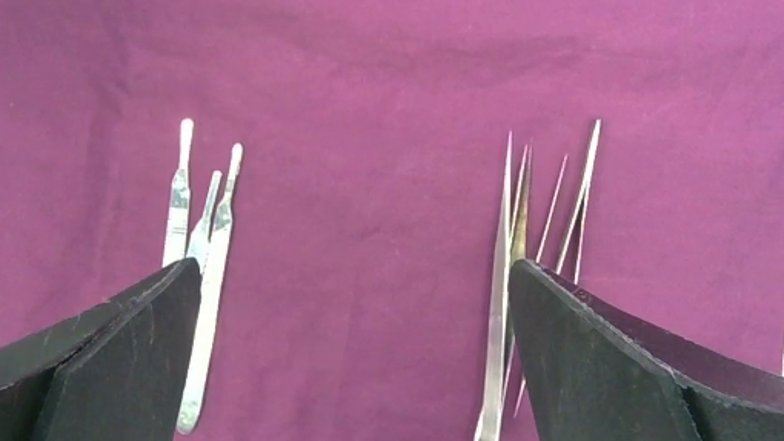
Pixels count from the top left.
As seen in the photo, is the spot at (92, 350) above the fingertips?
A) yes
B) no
B)
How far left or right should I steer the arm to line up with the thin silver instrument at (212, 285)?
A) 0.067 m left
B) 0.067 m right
A)
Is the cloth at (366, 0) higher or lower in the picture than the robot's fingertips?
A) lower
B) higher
B)
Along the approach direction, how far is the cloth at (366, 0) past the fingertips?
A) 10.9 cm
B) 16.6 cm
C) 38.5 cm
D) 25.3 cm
B)
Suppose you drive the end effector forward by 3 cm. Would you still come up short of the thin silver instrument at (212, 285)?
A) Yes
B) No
A)
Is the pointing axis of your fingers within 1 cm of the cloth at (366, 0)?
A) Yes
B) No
B)
